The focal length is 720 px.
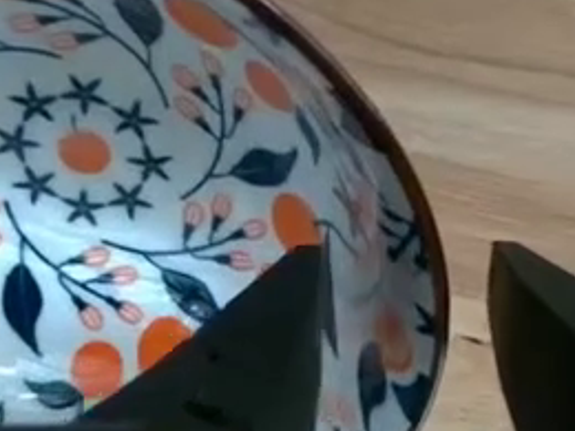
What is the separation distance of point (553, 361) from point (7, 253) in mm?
108

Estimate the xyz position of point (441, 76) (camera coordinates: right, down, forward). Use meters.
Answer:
(0.028, -0.026, 0.128)

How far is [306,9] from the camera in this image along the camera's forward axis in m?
0.123

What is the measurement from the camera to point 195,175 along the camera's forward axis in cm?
13.2

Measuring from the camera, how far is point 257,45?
111 mm

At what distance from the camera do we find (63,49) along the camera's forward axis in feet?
0.395

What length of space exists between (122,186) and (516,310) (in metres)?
0.079

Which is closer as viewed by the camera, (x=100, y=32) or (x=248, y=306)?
(x=248, y=306)

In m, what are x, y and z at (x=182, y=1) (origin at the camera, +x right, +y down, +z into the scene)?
(-0.016, -0.034, 0.111)

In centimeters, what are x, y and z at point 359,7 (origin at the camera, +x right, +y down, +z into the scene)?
(1.3, -3.6, 12.2)

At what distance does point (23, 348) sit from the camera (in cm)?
15.2

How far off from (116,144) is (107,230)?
0.020 m

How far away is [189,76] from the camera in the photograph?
0.392 feet

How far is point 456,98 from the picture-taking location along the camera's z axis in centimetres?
13.1

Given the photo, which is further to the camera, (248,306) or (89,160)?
(89,160)

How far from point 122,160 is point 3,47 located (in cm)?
2.8

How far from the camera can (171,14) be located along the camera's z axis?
0.113 metres

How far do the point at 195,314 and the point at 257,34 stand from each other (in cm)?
6.2

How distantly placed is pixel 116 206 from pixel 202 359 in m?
0.075

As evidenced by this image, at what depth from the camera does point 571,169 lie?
138mm
